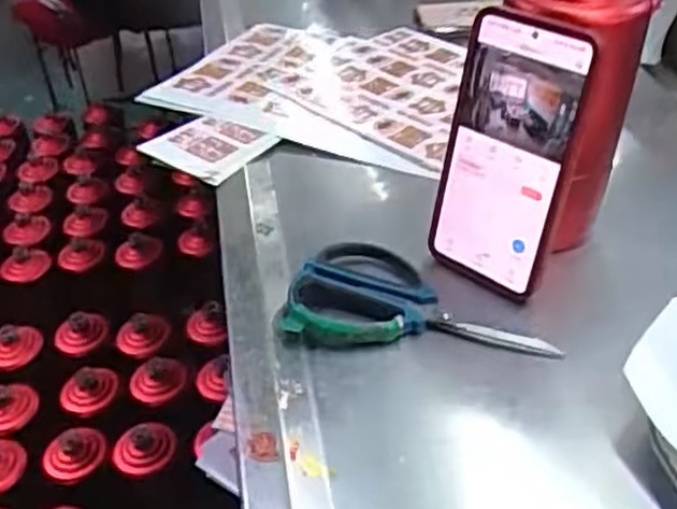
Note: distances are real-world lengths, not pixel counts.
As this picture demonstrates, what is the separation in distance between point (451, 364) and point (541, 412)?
6.3 cm

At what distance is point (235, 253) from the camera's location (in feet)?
1.836

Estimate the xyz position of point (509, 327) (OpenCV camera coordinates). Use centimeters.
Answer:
(10.4, 4.4, 49.1)

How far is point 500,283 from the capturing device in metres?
0.513

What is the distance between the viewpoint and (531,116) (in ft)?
1.559

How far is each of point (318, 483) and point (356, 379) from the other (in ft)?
0.246

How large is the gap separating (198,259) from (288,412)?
846 mm

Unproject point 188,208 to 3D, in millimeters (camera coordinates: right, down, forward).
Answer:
(-258, -79, 1363)

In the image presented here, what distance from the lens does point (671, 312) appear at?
1.471ft

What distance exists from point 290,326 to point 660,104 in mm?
479

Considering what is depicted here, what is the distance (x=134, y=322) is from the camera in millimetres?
1137

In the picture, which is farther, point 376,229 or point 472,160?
point 376,229

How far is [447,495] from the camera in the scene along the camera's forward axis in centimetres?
39.9

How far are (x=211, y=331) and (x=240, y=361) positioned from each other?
25.70 inches

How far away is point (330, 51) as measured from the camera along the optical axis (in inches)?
32.92

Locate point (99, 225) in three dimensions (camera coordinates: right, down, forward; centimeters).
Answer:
(-40.2, -4.9, 132.8)

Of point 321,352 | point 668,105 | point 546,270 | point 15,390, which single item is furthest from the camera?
point 15,390

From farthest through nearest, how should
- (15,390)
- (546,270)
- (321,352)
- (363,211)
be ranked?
(15,390) → (363,211) → (546,270) → (321,352)

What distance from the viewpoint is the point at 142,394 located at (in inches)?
40.77

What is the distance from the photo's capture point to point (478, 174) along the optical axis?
50.8cm

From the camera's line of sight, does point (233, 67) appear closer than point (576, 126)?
No

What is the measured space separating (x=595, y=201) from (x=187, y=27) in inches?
48.52

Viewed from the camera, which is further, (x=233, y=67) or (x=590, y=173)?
(x=233, y=67)
